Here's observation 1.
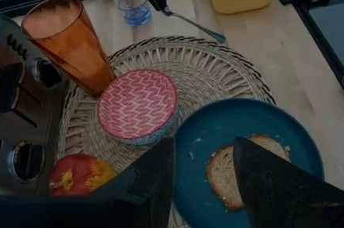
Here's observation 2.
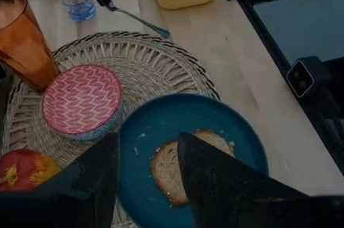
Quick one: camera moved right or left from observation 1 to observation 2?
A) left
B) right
B) right
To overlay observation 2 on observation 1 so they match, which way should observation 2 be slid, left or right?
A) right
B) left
A) right
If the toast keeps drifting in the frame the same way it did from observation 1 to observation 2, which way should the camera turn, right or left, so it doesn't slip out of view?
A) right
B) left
B) left
